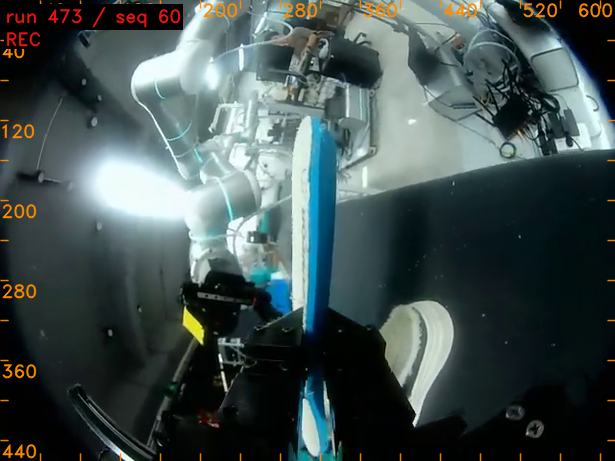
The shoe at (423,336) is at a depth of 16cm.
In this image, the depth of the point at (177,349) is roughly 342cm.
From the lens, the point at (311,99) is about 356cm away.
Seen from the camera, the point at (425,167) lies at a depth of 107cm.
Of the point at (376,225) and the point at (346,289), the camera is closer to the point at (376,225).
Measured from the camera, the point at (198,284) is 24cm away.
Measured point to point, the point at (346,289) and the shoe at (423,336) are 29cm apart.
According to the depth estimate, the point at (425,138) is 105cm from the camera.
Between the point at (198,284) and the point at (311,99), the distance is 444cm.
